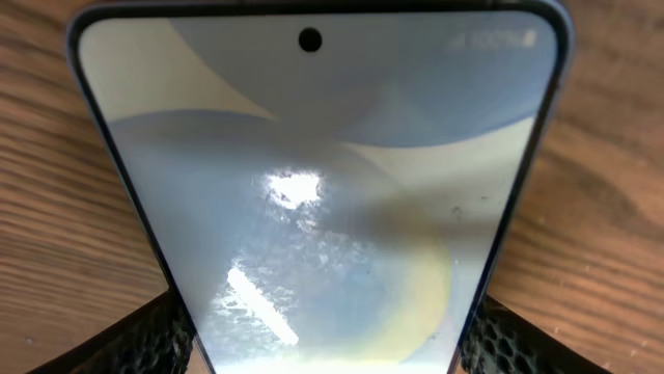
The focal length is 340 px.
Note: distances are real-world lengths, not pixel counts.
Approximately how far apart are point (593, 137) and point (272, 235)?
0.222ft

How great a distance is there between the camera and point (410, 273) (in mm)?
77

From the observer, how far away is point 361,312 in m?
0.09

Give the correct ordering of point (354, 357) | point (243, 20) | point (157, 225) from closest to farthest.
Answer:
point (243, 20), point (157, 225), point (354, 357)

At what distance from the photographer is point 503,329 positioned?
7.5 centimetres

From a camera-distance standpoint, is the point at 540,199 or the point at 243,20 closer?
the point at 243,20

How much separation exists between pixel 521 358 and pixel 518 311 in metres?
0.03

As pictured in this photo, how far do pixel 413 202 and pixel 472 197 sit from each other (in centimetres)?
1.1

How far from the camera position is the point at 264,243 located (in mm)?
73

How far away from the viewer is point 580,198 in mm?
74

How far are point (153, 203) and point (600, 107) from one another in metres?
0.09

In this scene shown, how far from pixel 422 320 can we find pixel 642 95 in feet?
0.22

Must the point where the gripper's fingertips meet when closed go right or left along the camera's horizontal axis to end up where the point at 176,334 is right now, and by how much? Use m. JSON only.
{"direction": "left", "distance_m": 0.038}

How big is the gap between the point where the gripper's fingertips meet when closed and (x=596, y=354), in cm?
9.2

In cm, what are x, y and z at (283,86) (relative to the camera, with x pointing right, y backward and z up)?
(-0.8, -5.4, 1.6)

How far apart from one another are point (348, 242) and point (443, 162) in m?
0.03

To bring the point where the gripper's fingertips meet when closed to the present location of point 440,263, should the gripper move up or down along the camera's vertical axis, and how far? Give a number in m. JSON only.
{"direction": "up", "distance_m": 0.017}

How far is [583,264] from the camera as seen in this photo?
86mm

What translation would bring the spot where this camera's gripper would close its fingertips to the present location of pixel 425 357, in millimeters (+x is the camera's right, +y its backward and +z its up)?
(28, -2, -15)

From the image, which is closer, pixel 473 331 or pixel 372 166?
pixel 372 166

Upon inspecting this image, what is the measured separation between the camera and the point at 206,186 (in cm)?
6.5

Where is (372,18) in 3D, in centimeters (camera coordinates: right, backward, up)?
(0.6, -4.9, 2.5)

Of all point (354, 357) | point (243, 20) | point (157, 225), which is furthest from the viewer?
point (354, 357)

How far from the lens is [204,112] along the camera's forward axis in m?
0.06

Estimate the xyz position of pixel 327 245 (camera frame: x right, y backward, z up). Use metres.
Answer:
(-0.001, -0.073, -0.012)

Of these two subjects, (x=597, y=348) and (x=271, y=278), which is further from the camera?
(x=597, y=348)

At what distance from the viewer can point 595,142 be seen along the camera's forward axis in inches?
2.62
